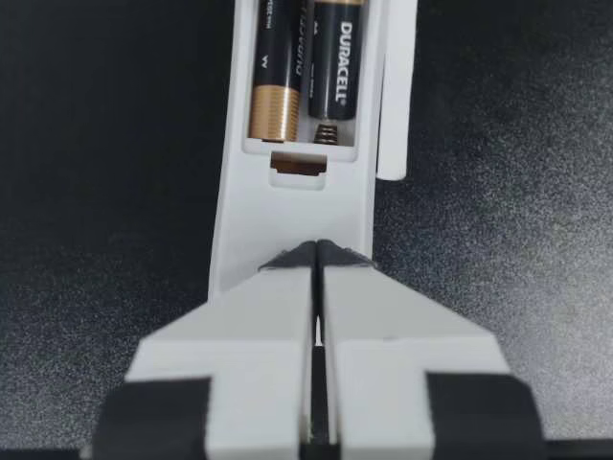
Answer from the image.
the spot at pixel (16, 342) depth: 17 cm
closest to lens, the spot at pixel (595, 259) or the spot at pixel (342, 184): the spot at pixel (342, 184)
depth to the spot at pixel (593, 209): 18 cm
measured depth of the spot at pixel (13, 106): 18 cm
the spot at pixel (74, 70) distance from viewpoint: 18 cm
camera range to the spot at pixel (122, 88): 18 cm
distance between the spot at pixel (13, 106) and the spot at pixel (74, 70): 2 cm
